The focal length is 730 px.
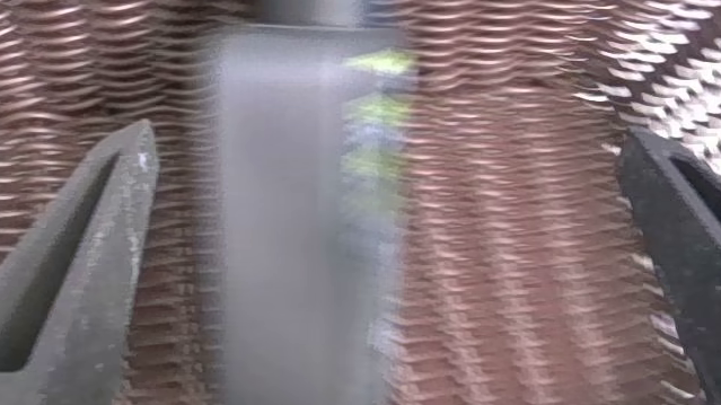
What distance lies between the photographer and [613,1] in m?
0.248

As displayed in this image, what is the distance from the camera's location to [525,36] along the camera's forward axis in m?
0.258

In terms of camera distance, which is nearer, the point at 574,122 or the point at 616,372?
the point at 616,372

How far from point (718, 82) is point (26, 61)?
225 mm

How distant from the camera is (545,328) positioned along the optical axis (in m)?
0.254

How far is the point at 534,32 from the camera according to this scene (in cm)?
25.8

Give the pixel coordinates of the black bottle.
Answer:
(302, 210)

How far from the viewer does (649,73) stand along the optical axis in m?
0.271

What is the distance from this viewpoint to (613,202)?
276 millimetres

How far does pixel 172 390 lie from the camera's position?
224 mm

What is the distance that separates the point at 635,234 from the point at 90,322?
0.230 meters

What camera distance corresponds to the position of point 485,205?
26.4cm

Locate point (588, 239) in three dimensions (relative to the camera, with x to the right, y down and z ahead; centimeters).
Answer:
(8.3, 1.3, 26.9)

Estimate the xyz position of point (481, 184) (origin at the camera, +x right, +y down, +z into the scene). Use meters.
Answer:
(0.044, -0.007, 0.266)

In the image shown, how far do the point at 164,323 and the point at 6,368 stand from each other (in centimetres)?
15.6

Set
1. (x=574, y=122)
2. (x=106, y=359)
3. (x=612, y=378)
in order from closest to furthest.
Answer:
1. (x=106, y=359)
2. (x=612, y=378)
3. (x=574, y=122)

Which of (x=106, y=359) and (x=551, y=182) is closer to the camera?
(x=106, y=359)

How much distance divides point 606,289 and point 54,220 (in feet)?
0.702
